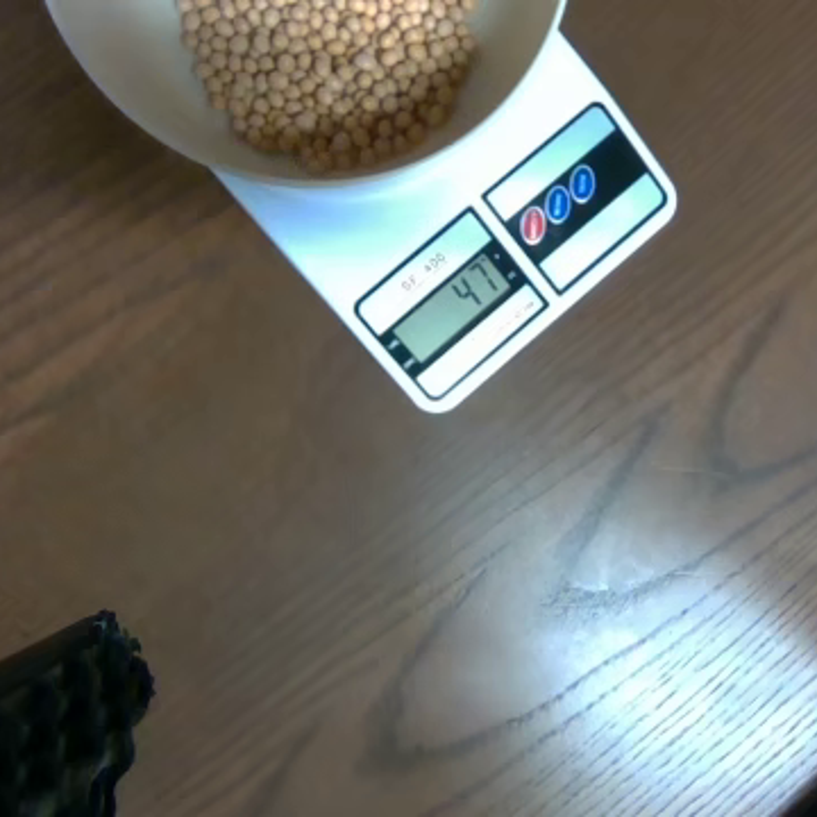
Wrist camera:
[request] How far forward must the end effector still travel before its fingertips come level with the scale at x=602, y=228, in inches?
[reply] 10.2 inches
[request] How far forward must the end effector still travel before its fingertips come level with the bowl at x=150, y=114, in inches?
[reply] 7.1 inches
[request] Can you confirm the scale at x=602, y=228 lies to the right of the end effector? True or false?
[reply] True
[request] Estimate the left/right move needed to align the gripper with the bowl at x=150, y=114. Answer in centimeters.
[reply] 10.9 centimeters left
